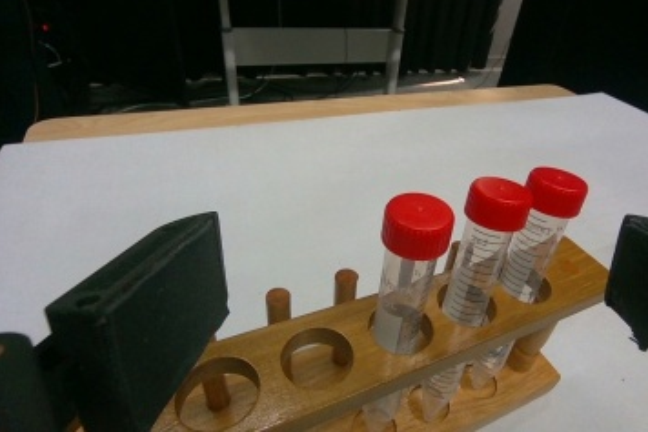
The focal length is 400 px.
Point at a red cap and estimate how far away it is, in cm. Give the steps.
Location: (417, 228)
Edge pixels: (383, 226), (452, 226)
Apparent size = 452 − 383 = 69 px
Actual size ≈ 1.9 cm
Distance = focal length × actual size ÷ apparent size = 400 × 1.9 ÷ 69 = 11.0 cm
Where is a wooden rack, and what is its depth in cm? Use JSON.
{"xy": [261, 363], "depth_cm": 12.1}
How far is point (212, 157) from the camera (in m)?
0.368
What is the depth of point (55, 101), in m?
1.206
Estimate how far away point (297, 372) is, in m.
0.139
